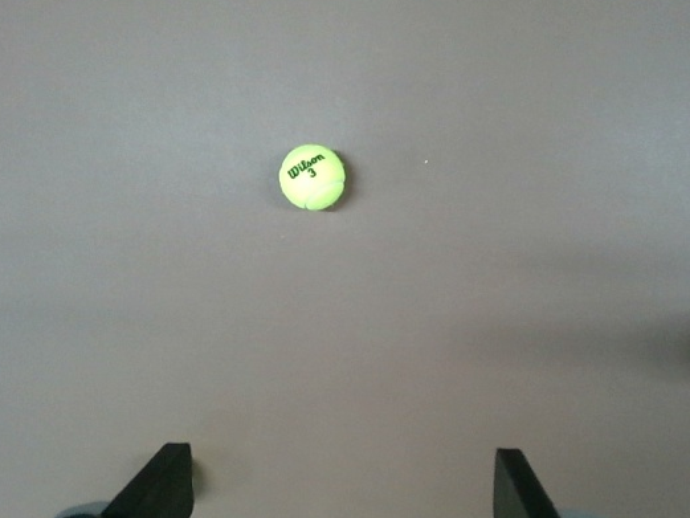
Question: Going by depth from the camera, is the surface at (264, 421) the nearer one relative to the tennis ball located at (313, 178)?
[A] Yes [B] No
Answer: B

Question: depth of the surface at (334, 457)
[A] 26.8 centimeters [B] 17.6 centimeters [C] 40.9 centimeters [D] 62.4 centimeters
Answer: D

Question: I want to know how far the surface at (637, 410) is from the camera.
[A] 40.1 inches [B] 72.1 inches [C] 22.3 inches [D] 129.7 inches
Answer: C

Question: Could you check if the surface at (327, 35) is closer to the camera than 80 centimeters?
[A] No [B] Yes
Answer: B

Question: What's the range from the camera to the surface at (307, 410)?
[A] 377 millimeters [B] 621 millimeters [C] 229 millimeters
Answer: B

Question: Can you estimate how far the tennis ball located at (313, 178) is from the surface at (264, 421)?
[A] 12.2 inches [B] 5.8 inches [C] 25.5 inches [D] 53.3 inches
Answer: A

